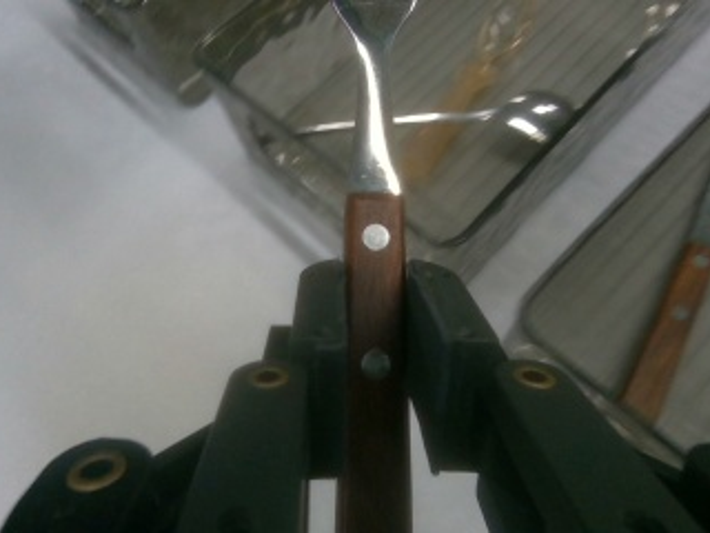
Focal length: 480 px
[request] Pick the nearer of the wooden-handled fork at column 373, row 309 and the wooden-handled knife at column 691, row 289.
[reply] The wooden-handled fork is closer.
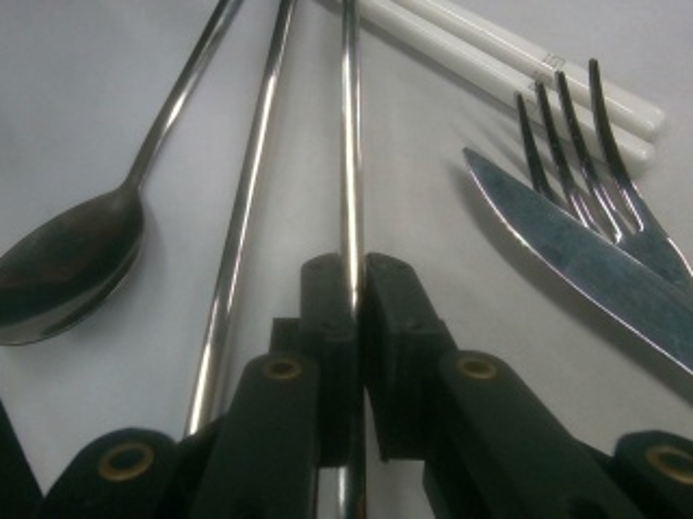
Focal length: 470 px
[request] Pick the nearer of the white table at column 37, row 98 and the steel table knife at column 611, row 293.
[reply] The steel table knife is closer.
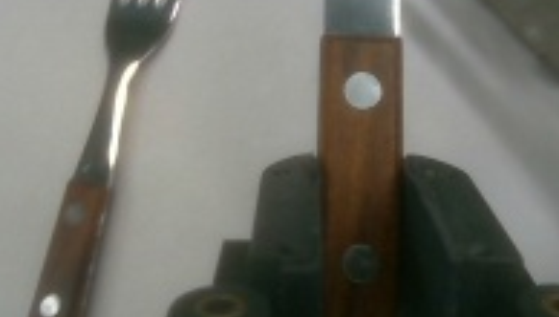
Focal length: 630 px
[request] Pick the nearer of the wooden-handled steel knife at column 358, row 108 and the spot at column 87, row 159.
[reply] The wooden-handled steel knife at column 358, row 108 is closer.
